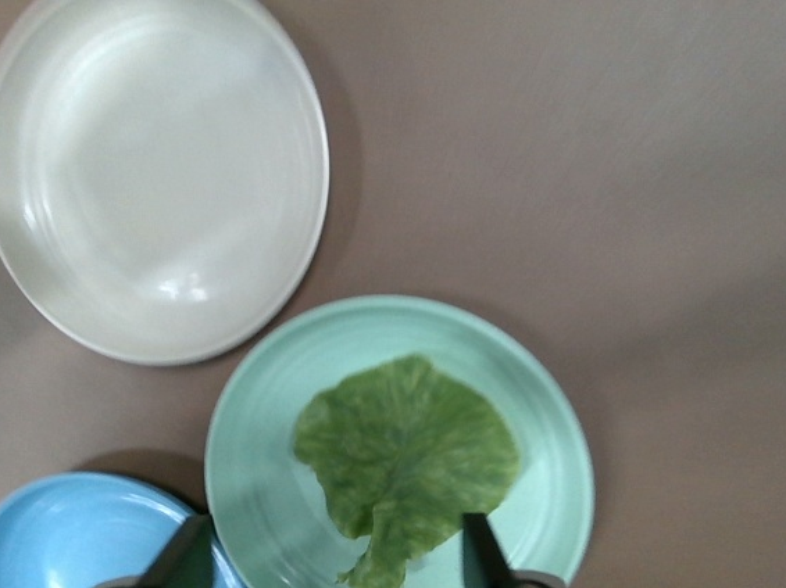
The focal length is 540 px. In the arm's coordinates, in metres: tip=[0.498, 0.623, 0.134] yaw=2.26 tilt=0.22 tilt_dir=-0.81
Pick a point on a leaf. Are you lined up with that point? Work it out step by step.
Leaf: at (408, 451)
Going straight down, the gripper lands at: (401, 420)
Gap right in the image ≈ 0.004 m
Gap up in the image ≈ -0.015 m
Image right, in the arm's axes = (cos(yaw), sin(yaw)) = (cos(2.26), sin(2.26)) = (-0.636, 0.772)
Image up, in the arm's axes = (-sin(yaw), cos(yaw)) = (-0.772, -0.636)
Move = gap right × image right + gap up × image up = 0.004 × (-0.636, 0.772) + (-0.015) × (-0.772, -0.636) = (0.009, 0.013) m
Goal = tip + move = (0.498, 0.623) + (0.009, 0.013) = (0.507, 0.636) m
Distance to move = √(0.009² + 0.013²) = 0.016 m
Lined up (within 0.02 m)? 0.016 < 0.02, so yes
